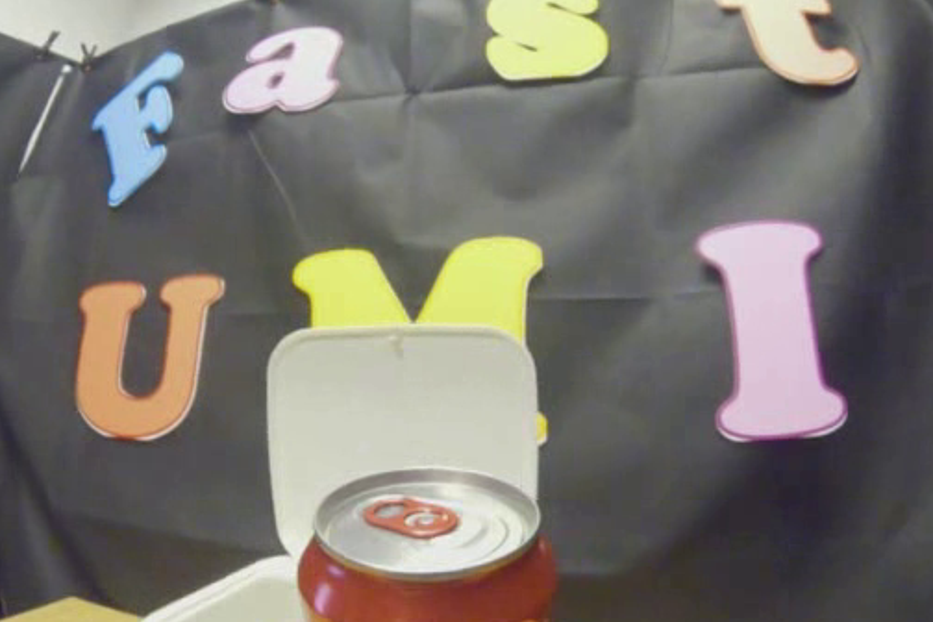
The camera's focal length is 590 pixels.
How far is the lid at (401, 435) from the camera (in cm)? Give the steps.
Physical size: about 19.1 cm
Opposite edges: (269, 443), (534, 429)
Size in the image = sqrt((534 - 269)^2 + (443 - 429)^2) = 265 px
Distance from the camera = focal length * physical size / size in the image = 590 * 19.1 / 265 = 42.5 cm
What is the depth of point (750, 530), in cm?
64.0
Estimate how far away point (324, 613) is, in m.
0.114
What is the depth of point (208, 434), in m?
0.852
